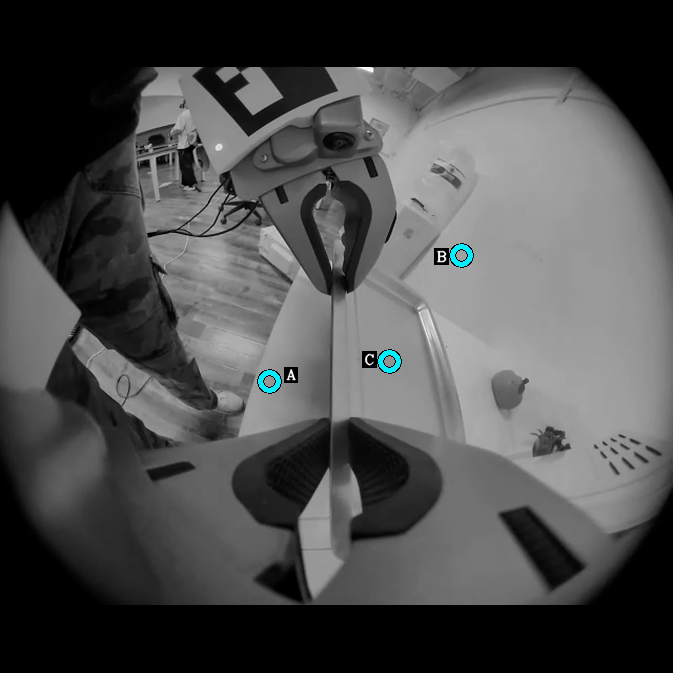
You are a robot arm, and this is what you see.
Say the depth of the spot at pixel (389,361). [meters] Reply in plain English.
The distance between the lens and the spot at pixel (389,361) is 0.187 m.
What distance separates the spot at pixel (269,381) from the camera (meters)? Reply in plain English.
The distance from the camera to the spot at pixel (269,381) is 0.132 m.
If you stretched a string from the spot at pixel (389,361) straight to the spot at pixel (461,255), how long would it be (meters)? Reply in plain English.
The straight-line distance between the spot at pixel (389,361) and the spot at pixel (461,255) is 0.807 m.
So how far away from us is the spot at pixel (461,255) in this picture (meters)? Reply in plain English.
The spot at pixel (461,255) sits 0.606 m from the camera.
